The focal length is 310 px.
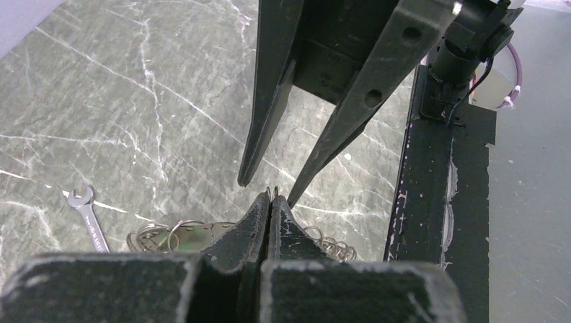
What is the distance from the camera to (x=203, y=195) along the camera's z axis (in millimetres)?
417

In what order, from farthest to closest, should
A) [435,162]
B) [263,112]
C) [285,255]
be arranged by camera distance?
[435,162], [263,112], [285,255]

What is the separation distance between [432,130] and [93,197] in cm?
49.0

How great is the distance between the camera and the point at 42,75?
0.530m

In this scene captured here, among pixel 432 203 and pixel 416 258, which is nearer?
pixel 416 258

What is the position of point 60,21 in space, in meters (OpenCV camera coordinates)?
(-0.435, -0.272, 0.600)

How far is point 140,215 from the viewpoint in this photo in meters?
0.404

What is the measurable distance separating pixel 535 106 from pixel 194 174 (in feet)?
1.749

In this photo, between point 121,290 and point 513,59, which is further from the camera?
point 513,59

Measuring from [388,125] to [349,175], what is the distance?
4.26 inches

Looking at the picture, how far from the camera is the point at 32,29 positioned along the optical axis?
0.587m

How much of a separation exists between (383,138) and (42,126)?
0.520 metres

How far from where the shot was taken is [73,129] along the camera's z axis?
1.550ft

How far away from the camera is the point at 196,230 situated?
39.4 centimetres

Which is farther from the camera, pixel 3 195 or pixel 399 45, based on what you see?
pixel 3 195

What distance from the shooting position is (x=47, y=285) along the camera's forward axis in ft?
0.105

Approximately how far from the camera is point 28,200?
41.5cm

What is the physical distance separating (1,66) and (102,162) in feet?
0.994

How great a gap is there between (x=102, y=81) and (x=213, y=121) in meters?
0.217

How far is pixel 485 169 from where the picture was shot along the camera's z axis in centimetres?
42.9

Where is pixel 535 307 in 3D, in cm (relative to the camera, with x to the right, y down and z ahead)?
(28.0, 16.4, 34.3)

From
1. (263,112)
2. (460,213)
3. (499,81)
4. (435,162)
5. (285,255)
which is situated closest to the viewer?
(285,255)

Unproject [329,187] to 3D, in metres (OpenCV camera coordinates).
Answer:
(0.059, 0.036, 0.422)
